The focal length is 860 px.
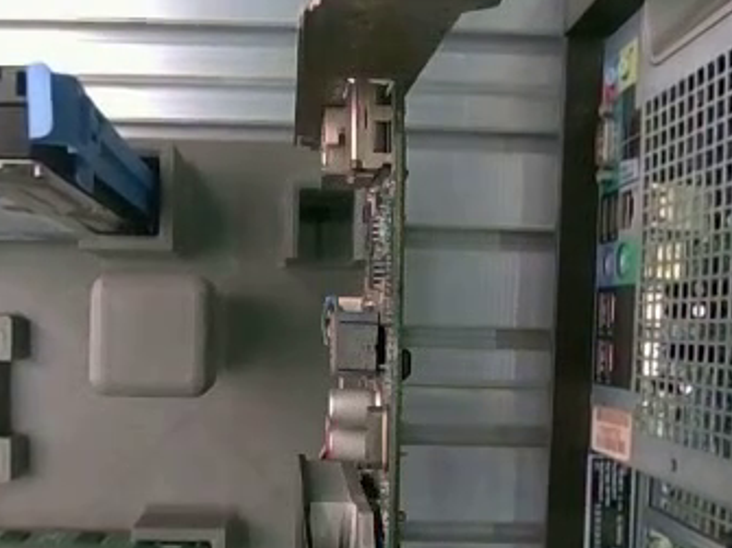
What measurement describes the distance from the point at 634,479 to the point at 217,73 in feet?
0.756

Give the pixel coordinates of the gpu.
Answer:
(374,370)

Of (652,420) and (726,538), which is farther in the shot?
(652,420)

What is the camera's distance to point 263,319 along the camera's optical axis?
0.342 meters

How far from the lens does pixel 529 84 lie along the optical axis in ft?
1.183

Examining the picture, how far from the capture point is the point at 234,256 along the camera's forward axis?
1.123 feet

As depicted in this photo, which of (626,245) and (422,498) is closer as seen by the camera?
(626,245)

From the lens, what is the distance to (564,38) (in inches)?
13.68

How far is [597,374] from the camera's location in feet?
1.089

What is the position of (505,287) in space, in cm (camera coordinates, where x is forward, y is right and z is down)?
(35.5, 5.6, 0.6)

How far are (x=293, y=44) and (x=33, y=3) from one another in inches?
4.20

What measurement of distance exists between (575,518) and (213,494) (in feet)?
0.469

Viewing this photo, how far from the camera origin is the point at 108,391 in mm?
199

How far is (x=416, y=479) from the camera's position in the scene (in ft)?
1.140

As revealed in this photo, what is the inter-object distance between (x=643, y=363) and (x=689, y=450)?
43 mm

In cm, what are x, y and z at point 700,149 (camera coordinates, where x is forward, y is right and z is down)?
(26.0, 9.6, -3.5)

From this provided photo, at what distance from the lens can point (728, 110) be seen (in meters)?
0.246
